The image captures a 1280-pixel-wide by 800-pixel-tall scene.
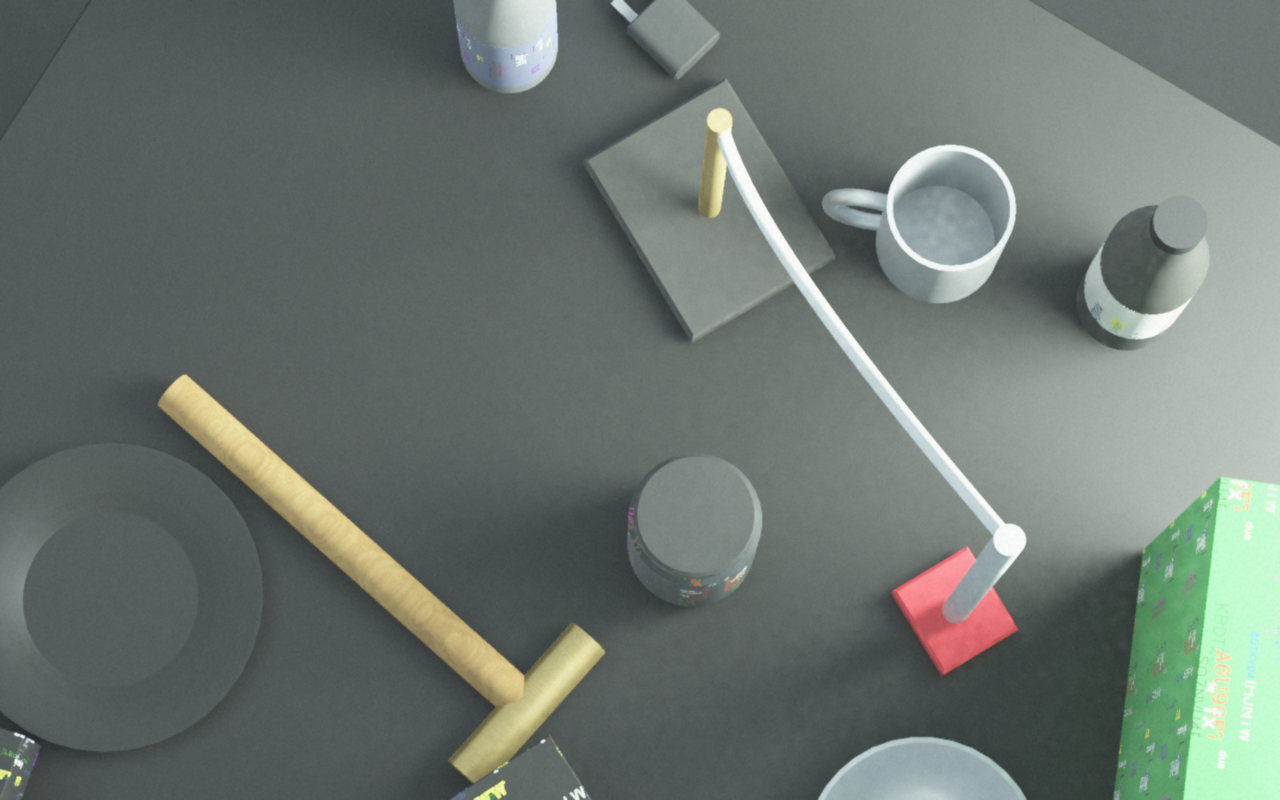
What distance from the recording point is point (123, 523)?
235.2cm

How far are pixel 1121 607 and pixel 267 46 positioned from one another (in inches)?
24.52

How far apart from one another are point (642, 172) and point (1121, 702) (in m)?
0.43

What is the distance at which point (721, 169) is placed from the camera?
2.25 meters

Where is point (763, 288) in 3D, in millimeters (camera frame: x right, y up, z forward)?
(75, 67, 2368)

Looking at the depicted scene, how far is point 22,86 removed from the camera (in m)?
3.07

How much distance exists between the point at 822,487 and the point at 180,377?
39.1cm

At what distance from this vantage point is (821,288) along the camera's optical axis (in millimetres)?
2383

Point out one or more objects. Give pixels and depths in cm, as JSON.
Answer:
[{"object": "jar", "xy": [693, 529], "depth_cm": 222.9}, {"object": "mug", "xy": [936, 222], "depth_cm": 238.7}]

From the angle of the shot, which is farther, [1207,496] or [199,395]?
[199,395]

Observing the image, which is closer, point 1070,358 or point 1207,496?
point 1207,496

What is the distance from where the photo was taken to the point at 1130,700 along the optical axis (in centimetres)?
231.7

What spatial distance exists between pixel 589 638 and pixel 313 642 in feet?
0.55

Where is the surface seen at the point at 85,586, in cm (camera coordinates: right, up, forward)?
(-33.2, -11.2, 234.5)

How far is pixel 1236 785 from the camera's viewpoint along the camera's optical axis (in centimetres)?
203.7

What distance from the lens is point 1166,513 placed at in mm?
2362

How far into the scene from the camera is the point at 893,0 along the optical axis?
7.920 ft
